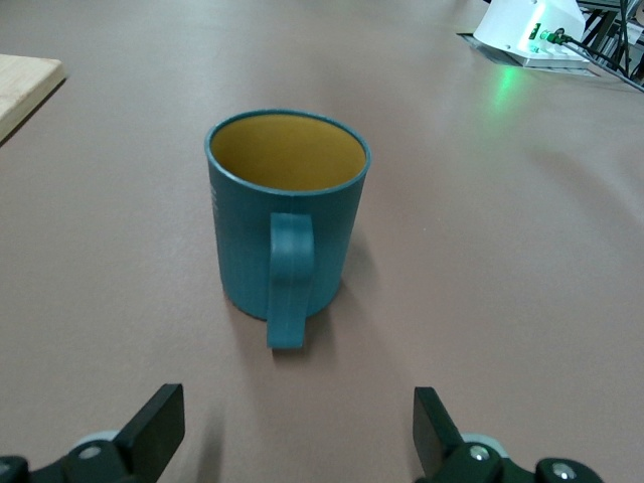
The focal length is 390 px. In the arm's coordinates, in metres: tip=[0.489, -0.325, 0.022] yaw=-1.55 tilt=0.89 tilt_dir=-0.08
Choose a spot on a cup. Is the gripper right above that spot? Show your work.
Cup: pixel (287, 168)
Spot straight below the gripper: (297, 418)
Error right in the picture ≈ -0.014 m
Error up in the picture ≈ 0.121 m
Picture right, in the arm's axes = (cos(yaw), sin(yaw)) = (cos(-1.55), sin(-1.55)) = (0.021, -1.000)
Picture up, in the arm's axes = (-sin(yaw), cos(yaw)) = (1.000, 0.021)
Move = error right * picture right + error up * picture up = -0.014 * (0.021, -1.000) + 0.121 * (1.000, 0.021) = (0.121, 0.017) m
Target = tip + move = (0.489, -0.325) + (0.121, 0.017) = (0.610, -0.308) m
Distance to move = sqrt(0.121^2 + 0.017^2) = 0.122 m
Lined up (within 0.02 m)? 0.122 >= 0.02, so no
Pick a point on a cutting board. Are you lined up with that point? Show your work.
Cutting board: pixel (27, 77)
Spot straight below the gripper: (297, 418)
Error right in the picture ≈ -0.277 m
Error up in the picture ≈ 0.316 m
Picture right, in the arm's axes = (cos(yaw), sin(yaw)) = (cos(-1.55), sin(-1.55)) = (0.021, -1.000)
Picture up, in the arm's axes = (-sin(yaw), cos(yaw)) = (1.000, 0.021)
Move = error right * picture right + error up * picture up = -0.277 * (0.021, -1.000) + 0.316 * (1.000, 0.021) = (0.310, 0.284) m
Target = tip + move = (0.489, -0.325) + (0.310, 0.284) = (0.799, -0.041) m
Distance to move = sqrt(0.310^2 + 0.284^2) = 0.420 m
Lined up (within 0.02 m)? 0.420 >= 0.02, so no
